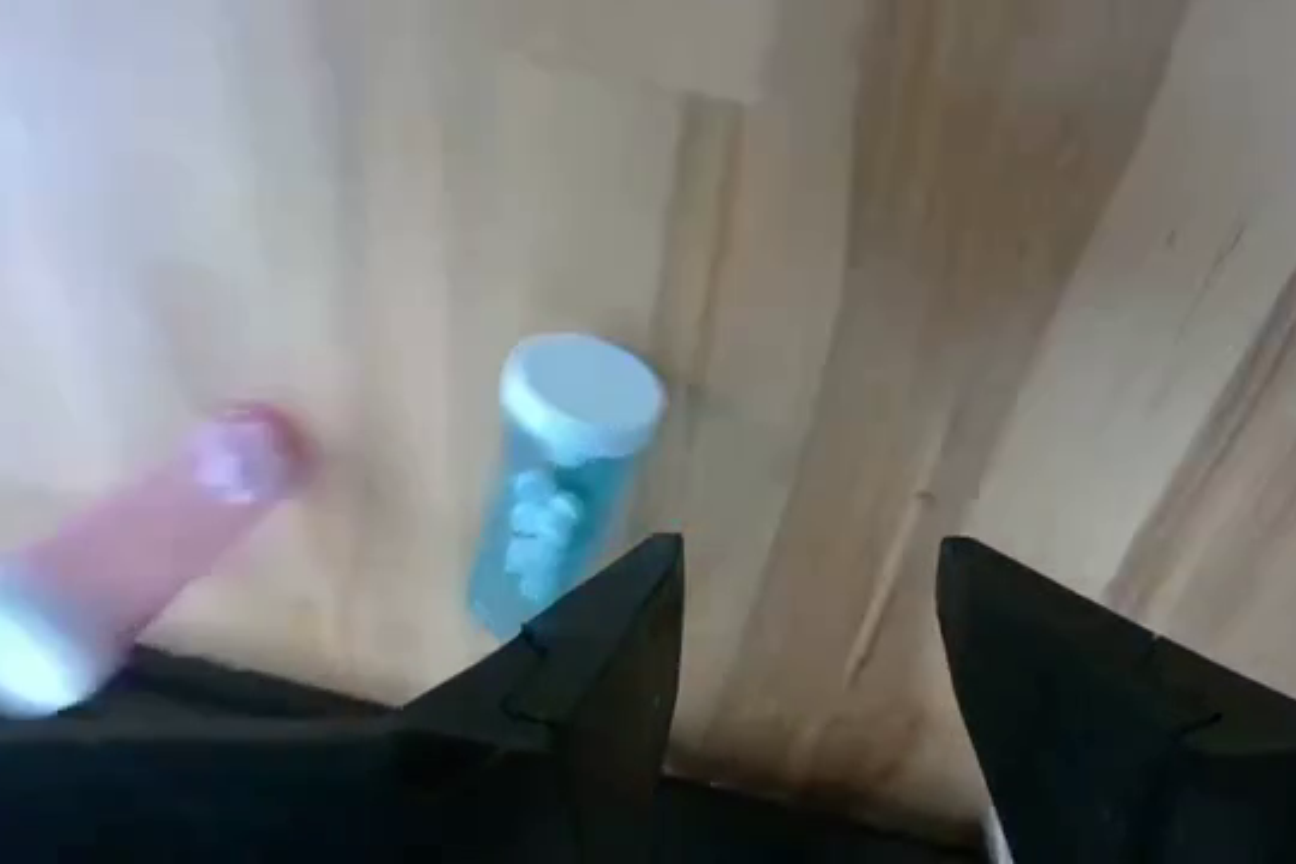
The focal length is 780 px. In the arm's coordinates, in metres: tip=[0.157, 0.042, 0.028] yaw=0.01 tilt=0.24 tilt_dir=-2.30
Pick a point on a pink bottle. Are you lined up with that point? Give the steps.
Pink bottle: pixel (128, 550)
Spot straight below the gripper: (847, 410)
Error right in the image ~ -0.121 m
Error up in the image ~ -0.012 m
Image right, in the arm's axes = (cos(yaw), sin(yaw)) = (cos(0.01), sin(0.01)) = (1.000, 0.010)
Image up, in the arm's axes = (-sin(yaw), cos(yaw)) = (-0.010, 1.000)
Move = error right * image right + error up * image up = -0.121 * (1.000, 0.010) + (-0.012) * (-0.010, 1.000) = (-0.121, -0.013) m
Target = tip + move = (0.157, 0.042) + (-0.121, -0.013) = (0.036, 0.029) m
Length of the move = sqrt((-0.121)**2 + (-0.013)**2) = 0.122 m
Lined up (within 0.02 m)? 0.122 >= 0.02, so no
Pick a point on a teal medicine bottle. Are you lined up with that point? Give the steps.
Teal medicine bottle: pixel (553, 488)
Spot straight below the gripper: (847, 410)
Error right in the image ~ -0.054 m
Error up in the image ~ -0.011 m
Image right, in the arm's axes = (cos(yaw), sin(yaw)) = (cos(0.01), sin(0.01)) = (1.000, 0.010)
Image up, in the arm's axes = (-sin(yaw), cos(yaw)) = (-0.010, 1.000)
Move = error right * image right + error up * image up = -0.054 * (1.000, 0.010) + (-0.011) * (-0.010, 1.000) = (-0.054, -0.012) m
Target = tip + move = (0.157, 0.042) + (-0.054, -0.012) = (0.103, 0.030) m
Length of the move = sqrt((-0.054)**2 + (-0.012)**2) = 0.055 m
Lined up (within 0.02 m)? 0.055 >= 0.02, so no
